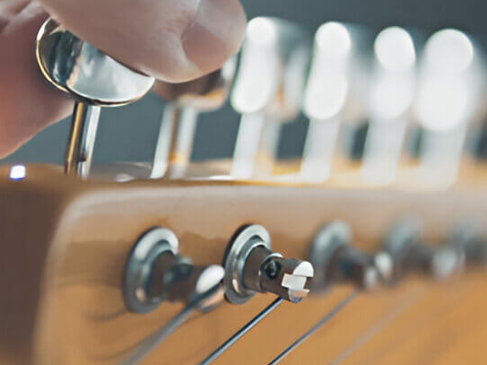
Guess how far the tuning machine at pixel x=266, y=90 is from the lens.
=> 9 inches
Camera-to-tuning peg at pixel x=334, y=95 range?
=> 10 inches
